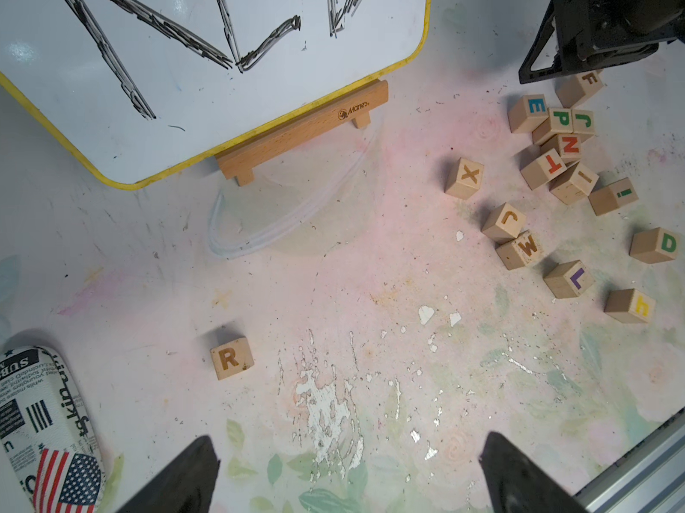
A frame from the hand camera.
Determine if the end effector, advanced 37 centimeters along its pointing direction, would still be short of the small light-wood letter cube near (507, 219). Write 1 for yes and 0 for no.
0
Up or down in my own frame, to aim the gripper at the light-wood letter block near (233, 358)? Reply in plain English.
In the gripper's frame, pointing straight at the light-wood letter block near (233, 358) requires the gripper to move down.
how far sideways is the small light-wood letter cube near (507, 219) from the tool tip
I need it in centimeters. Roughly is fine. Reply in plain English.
About 18 centimeters to the right, I think.
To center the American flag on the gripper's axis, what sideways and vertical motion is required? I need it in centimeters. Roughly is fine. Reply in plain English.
Roughly 25 centimeters to the left and 18 centimeters down.
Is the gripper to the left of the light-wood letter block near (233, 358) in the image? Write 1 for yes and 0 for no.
0
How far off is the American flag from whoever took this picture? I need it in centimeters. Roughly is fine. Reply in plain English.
It's about 25 centimeters away.
